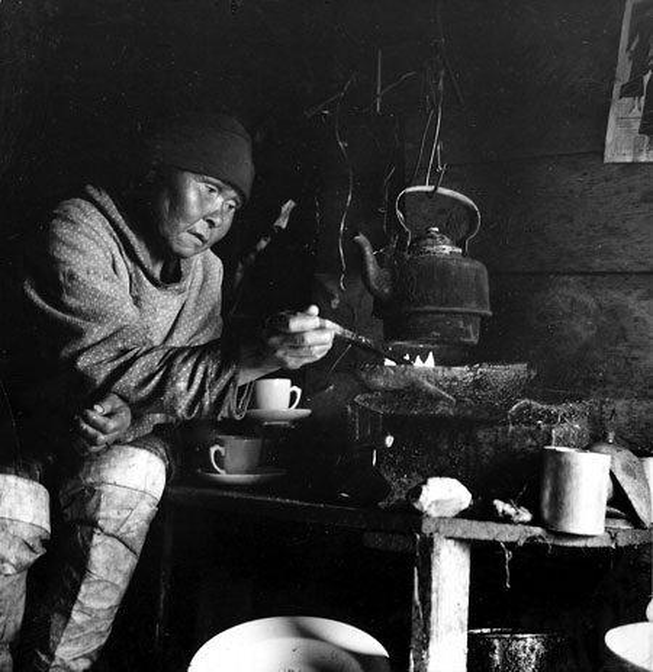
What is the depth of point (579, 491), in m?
1.519
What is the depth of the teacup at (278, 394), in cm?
222.7
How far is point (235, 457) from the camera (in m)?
2.057
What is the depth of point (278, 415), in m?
2.188
